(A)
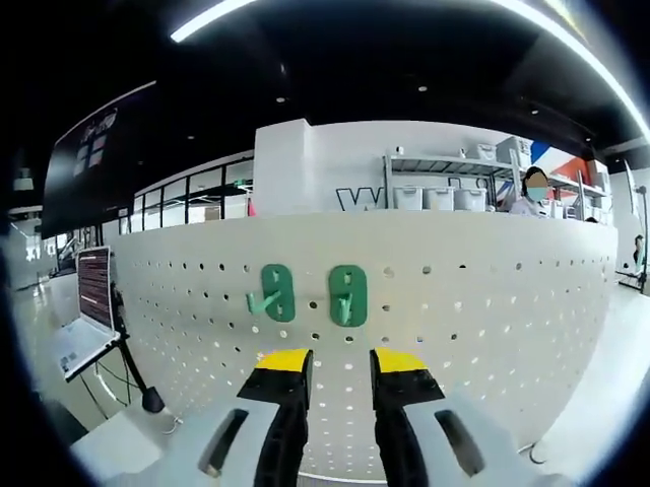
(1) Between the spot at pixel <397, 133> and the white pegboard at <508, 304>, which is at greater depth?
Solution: the spot at pixel <397, 133>
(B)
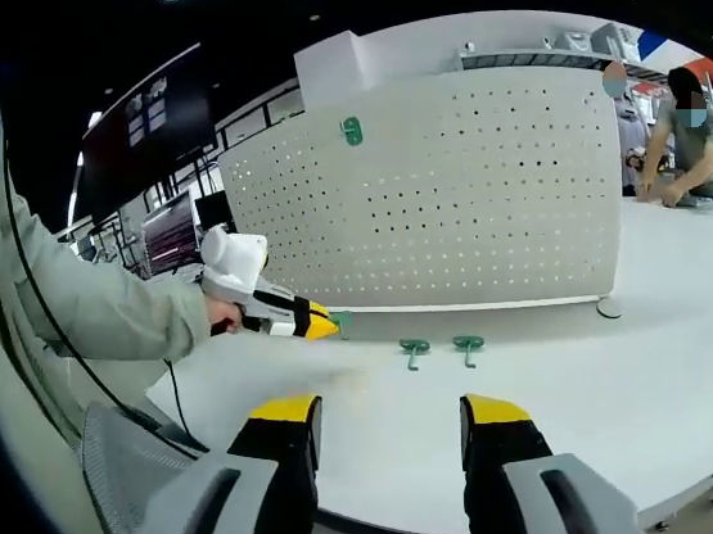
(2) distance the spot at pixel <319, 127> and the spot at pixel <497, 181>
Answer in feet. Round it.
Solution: around 1 ft
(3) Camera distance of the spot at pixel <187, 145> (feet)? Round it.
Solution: around 2 ft
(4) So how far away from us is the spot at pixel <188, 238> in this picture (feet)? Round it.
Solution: around 2 ft
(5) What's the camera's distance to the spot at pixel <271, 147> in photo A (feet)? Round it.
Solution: around 8 ft
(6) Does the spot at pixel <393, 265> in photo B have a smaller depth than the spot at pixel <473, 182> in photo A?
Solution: yes
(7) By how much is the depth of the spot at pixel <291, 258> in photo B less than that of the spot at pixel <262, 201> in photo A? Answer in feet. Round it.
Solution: 7 ft
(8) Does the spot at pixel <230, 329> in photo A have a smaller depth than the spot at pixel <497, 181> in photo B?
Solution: yes
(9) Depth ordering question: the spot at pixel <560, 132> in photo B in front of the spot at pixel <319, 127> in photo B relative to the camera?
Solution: yes
